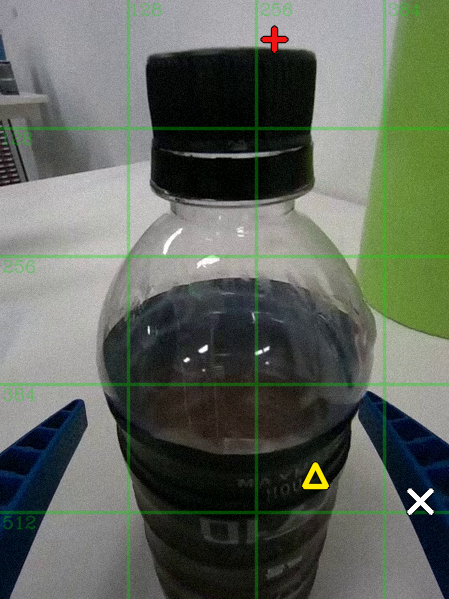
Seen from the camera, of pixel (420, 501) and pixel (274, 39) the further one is pixel (274, 39).
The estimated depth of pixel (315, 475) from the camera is eighty-six millimetres.
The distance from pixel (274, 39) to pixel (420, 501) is six hundred forty-four millimetres.
